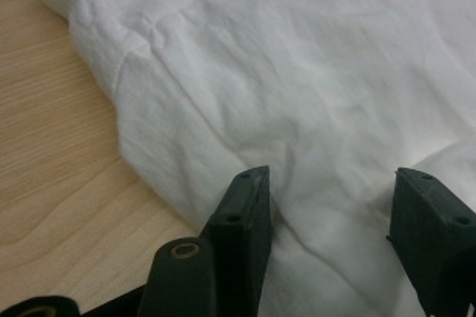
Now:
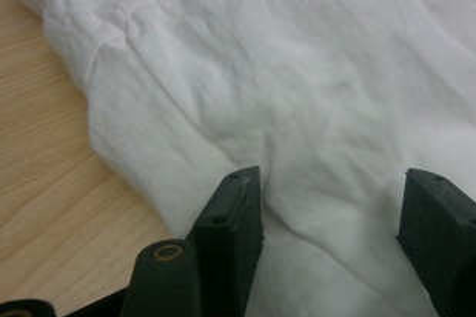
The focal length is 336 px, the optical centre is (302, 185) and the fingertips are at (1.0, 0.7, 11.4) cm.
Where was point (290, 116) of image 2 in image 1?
[313, 131]
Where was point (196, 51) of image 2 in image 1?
[221, 61]
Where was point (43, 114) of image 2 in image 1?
[74, 114]
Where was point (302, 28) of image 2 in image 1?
[325, 50]
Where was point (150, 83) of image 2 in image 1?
[175, 92]
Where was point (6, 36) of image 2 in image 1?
[35, 33]
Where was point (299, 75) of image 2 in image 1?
[319, 96]
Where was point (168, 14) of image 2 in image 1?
[191, 22]
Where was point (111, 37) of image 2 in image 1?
[137, 46]
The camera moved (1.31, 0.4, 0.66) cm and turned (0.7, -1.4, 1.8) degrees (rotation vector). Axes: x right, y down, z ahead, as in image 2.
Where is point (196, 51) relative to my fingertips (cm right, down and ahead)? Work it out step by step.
Match in image 1: (221, 61)
Lens distortion: small
With the camera's turn undone = (221, 61) rotated by (-0.7, 1.4, -1.8) degrees = (226, 69)
Disparity in x = 226 − 196 = 30 px
Pixels from centre = 226 − 302 = -76 px
Depth = (focal length × move right − pixels from centre × move ahead) ÷ disparity = (336 × 1.31 − (-76) × 0.66) ÷ 30 = (440.16 − (-50.16)) ÷ 30 = 490.32 ÷ 30 = 16.3 cm
Right of the camera = (x − centre x) × depth ÷ focal length = (196 − 302) × 16.3 ÷ 336 = -5.1 cm
Down from the camera = (y − centre y) × depth ÷ focal length = (51 − 185) × 16.3 ÷ 336 = -6.5 cm
Offset = (right, down, depth) − fingertips = (-5.1, -6.5, 16.3) − (1.0, 0.7, 11.4) = (-6.1, -7.2, 4.9) cm
Between the fingers? no
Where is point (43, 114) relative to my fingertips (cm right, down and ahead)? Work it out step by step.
Match in image 1: (74, 114)
Lens distortion: small
With the camera's turn undone = (74, 114) rotated by (-0.7, 1.4, -1.8) degrees = (84, 126)
Disparity in x = 84 − 43 = 41 px
Pixels from centre = 84 − 302 = -218 px
Depth = (focal length × move right − pixels from centre × move ahead) ÷ disparity = (336 × 1.31 − (-218) × 0.66) ÷ 41 = (440.16 − (-143.88)) ÷ 41 = 584.04 ÷ 41 = 14.2 cm
Right of the camera ≈ -11.1 cm
Down from the camera ≈ -3.0 cm
Offset = (right, down, depth) − fingertips = (-11.1, -3.0, 14.2) − (1.0, 0.7, 11.4) = (-12.1, -3.7, 2.8) cm
Between the fingers? no
